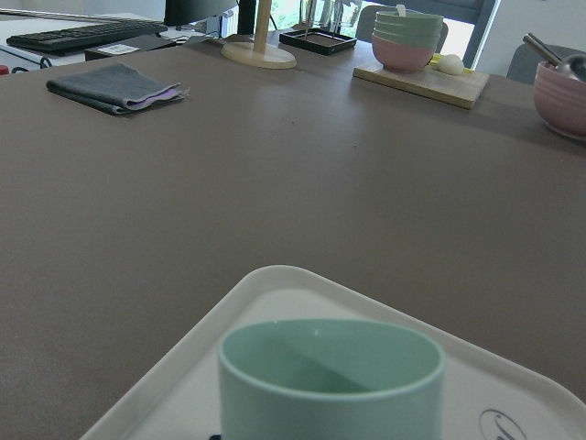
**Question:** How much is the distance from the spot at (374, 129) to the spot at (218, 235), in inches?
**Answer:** 13.8 inches

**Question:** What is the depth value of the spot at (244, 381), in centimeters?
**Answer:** 14.4 centimeters

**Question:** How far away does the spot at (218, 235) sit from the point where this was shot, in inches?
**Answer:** 13.2 inches

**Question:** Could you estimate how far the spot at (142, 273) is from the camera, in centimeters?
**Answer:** 28.6 centimeters

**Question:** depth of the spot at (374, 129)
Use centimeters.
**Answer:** 60.5 centimeters

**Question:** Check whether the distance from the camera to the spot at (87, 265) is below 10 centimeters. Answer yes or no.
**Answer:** no

